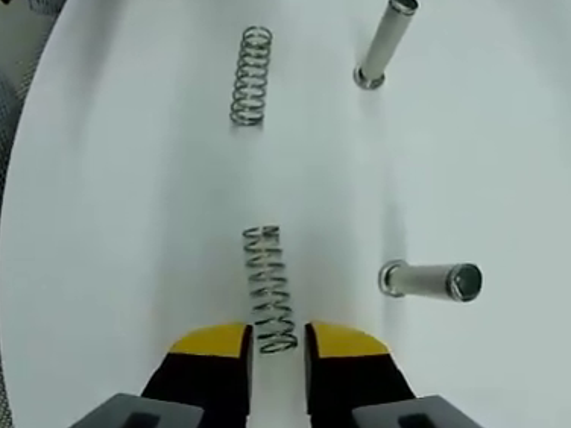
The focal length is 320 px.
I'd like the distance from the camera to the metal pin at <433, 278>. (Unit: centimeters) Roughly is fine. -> 9 cm
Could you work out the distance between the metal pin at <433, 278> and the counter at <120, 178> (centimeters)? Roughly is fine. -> 14 cm
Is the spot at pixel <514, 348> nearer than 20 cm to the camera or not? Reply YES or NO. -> YES
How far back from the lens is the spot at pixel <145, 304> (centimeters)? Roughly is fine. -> 13 cm
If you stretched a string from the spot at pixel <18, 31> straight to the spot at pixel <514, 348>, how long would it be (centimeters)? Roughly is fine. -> 39 cm
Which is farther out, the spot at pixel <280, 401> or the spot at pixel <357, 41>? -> the spot at pixel <357, 41>
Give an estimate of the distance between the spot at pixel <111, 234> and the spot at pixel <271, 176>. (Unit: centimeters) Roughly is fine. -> 8 cm
